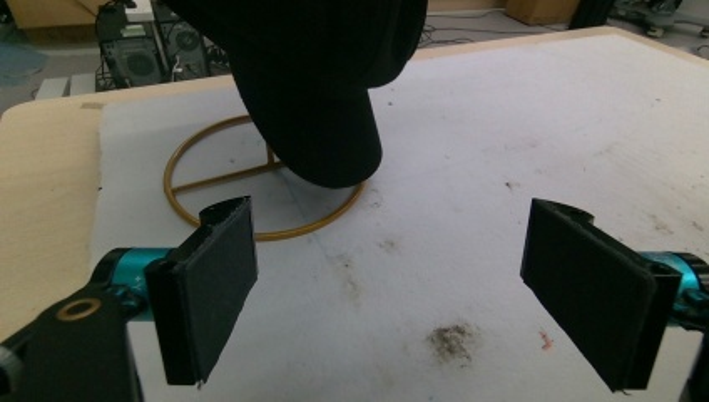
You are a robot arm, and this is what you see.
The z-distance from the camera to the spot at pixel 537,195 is 30.1 centimeters.
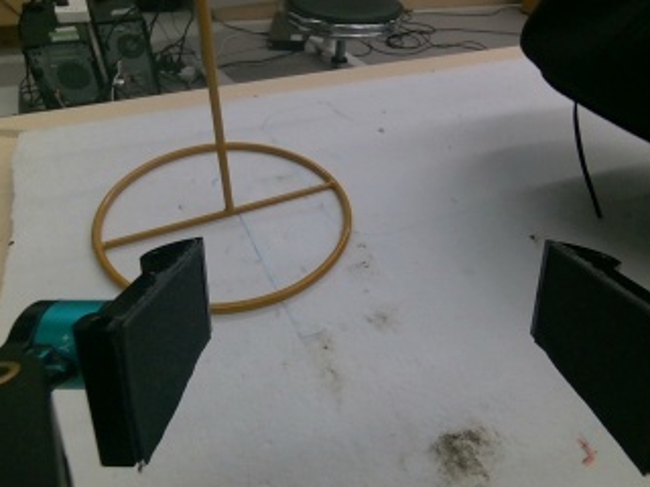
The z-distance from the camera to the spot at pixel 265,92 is 44.4 centimeters.
